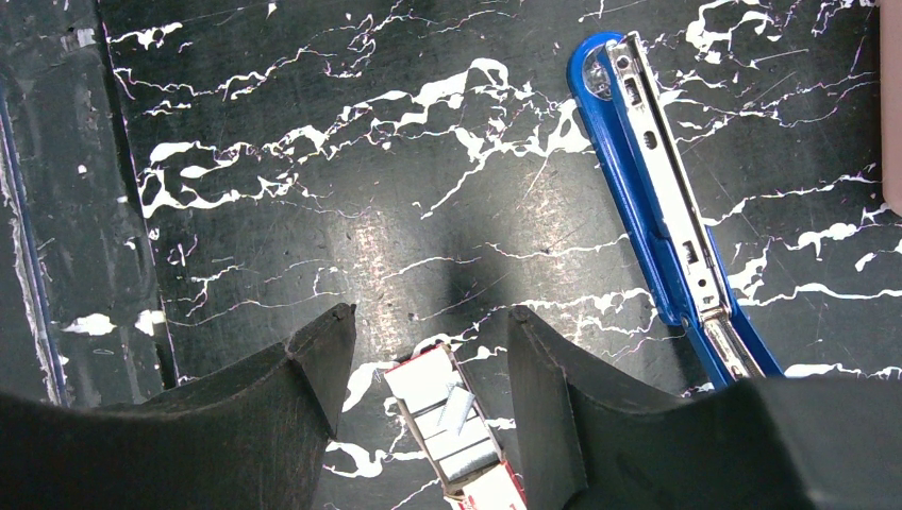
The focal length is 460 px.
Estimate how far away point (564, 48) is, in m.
0.24
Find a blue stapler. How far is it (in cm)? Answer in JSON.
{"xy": [608, 73], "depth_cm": 21.4}
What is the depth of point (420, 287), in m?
0.25
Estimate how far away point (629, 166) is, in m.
0.23
